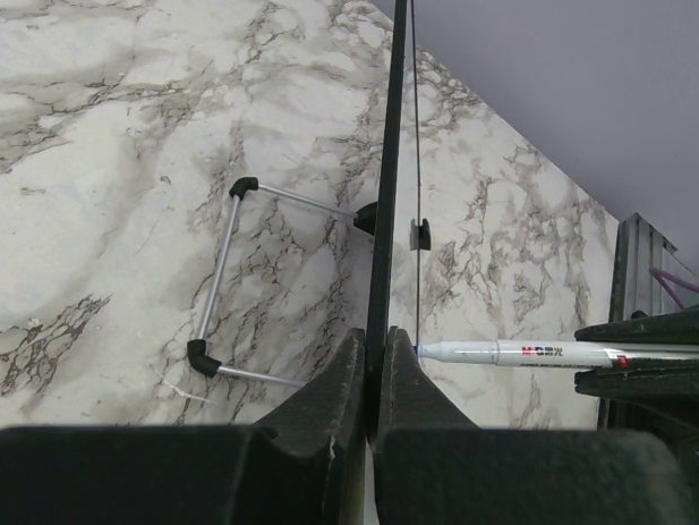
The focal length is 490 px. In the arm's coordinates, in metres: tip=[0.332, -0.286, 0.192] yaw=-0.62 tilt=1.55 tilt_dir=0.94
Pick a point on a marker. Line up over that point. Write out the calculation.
Marker: at (559, 354)
Where the gripper would land: (231, 487)
Offset right in the picture: about 0.070 m
Offset up in the picture: about 0.011 m
Picture right, in the arm's axes = (cos(yaw), sin(yaw)) = (cos(-0.62), sin(-0.62)) = (0.814, -0.581)
Picture up, in the arm's axes = (-sin(yaw), cos(yaw)) = (0.581, 0.814)
Move = offset right * picture right + offset up * picture up = 0.070 * (0.814, -0.581) + 0.011 * (0.581, 0.814) = (0.063, -0.032) m
New position = tip + move = (0.332, -0.286) + (0.063, -0.032) = (0.395, -0.318) m
Distance to move = sqrt(0.063^2 + (-0.032)^2) = 0.071 m
Lined up before moving (within 0.02 m)? 0.071 >= 0.02, so no
